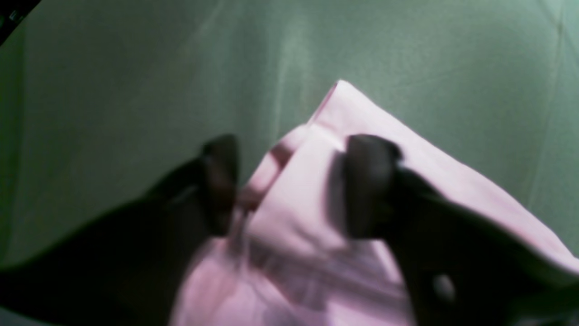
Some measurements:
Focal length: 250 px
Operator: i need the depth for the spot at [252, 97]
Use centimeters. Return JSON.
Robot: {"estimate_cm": 15.4}
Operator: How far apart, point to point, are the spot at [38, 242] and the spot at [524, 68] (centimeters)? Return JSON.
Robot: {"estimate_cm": 33.3}
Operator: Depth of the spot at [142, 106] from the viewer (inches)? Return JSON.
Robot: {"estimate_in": 5.7}
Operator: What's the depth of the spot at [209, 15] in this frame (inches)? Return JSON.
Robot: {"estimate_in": 6.5}
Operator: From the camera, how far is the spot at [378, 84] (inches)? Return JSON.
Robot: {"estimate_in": 6.6}
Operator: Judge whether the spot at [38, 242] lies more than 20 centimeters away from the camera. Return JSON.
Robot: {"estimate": false}
